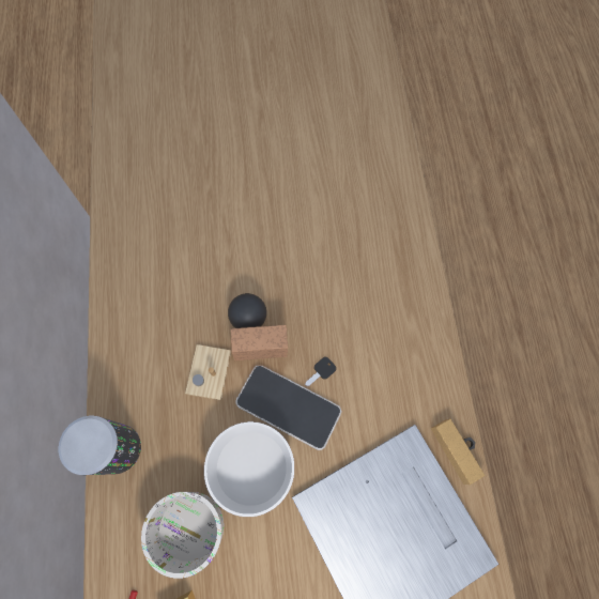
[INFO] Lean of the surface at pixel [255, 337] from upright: 90 deg
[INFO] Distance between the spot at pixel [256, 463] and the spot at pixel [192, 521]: 10.9 cm
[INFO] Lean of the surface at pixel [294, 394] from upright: 90 deg
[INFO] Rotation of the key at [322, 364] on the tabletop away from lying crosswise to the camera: 42 deg
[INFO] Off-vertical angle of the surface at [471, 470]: 89 deg
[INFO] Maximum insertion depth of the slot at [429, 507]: 0.6 cm
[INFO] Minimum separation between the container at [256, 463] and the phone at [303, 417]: 1.2 cm
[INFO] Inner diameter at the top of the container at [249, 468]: 10.6 cm
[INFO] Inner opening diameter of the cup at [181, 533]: 8.4 cm
